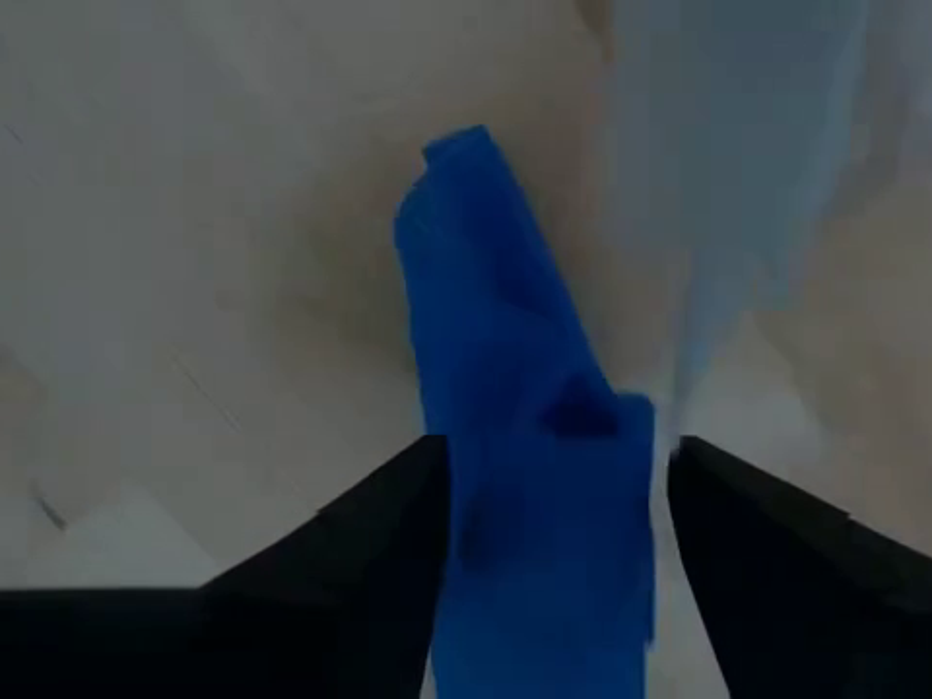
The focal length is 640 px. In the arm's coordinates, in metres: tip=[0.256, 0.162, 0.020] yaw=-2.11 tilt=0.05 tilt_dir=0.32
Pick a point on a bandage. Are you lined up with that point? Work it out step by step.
Bandage: at (523, 484)
Spot straight below the gripper: (561, 445)
Offset right in the picture ≈ -0.007 m
Offset up in the picture ≈ -0.008 m
Picture right, in the arm's axes = (cos(yaw), sin(yaw)) = (cos(-2.11), sin(-2.11)) = (-0.513, -0.858)
Picture up, in the arm's axes = (-sin(yaw), cos(yaw)) = (0.858, -0.513)
Move = offset right * picture right + offset up * picture up = -0.007 * (-0.513, -0.858) + (-0.008) * (0.858, -0.513) = (-0.003, 0.010) m
Target = tip + move = (0.256, 0.162) + (-0.003, 0.010) = (0.253, 0.172) m
Length of the move = sqrt((-0.003)^2 + 0.010^2) = 0.010 m
Lined up (within 0.02 m)? 0.010 < 0.02, so yes
